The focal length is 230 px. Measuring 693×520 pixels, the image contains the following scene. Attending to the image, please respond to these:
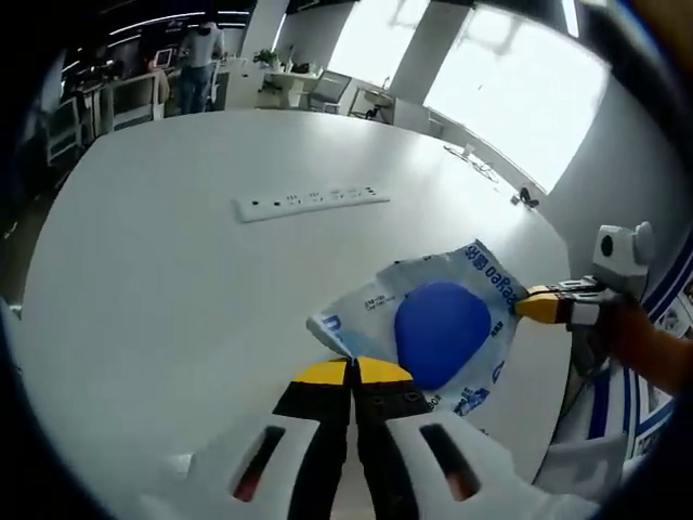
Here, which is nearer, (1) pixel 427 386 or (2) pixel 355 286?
(1) pixel 427 386

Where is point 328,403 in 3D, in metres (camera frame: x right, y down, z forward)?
(-0.009, 0.054, 0.072)

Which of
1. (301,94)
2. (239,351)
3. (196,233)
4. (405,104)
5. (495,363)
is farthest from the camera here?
(301,94)

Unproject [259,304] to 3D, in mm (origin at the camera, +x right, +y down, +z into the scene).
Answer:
(-97, 49, 220)

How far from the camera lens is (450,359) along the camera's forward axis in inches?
5.44

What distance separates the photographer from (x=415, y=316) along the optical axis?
150mm

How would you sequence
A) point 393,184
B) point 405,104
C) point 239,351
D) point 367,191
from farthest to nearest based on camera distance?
point 405,104, point 393,184, point 367,191, point 239,351

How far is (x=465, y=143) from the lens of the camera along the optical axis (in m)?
2.094

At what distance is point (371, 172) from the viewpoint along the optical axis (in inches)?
20.74

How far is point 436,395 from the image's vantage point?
0.409 ft

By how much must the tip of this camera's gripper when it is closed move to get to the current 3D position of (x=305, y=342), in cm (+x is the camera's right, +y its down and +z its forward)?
(-4.4, 3.3, 8.7)

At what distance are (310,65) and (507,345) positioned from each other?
3.981 meters

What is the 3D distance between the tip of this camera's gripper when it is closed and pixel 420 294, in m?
0.069

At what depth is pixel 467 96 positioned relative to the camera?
6.170 ft

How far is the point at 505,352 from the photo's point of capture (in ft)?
0.518

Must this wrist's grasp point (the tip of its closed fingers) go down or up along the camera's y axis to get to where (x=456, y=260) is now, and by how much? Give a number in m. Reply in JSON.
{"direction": "up", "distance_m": 0.048}

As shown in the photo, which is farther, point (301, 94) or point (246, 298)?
point (301, 94)

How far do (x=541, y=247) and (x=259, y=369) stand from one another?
3.477ft

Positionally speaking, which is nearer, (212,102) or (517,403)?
(517,403)

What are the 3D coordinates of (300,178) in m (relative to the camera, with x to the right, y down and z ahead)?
(-0.100, -0.151, 0.406)

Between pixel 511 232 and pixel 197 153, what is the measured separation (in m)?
0.938

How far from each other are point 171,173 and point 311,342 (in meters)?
0.389

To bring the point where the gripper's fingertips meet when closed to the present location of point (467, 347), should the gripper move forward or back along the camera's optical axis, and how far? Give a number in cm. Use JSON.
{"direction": "forward", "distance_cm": 2.3}

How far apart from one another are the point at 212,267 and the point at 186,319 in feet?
0.232

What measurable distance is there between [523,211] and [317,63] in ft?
15.168

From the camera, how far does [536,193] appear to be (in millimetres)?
1642

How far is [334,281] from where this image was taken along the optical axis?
0.900ft
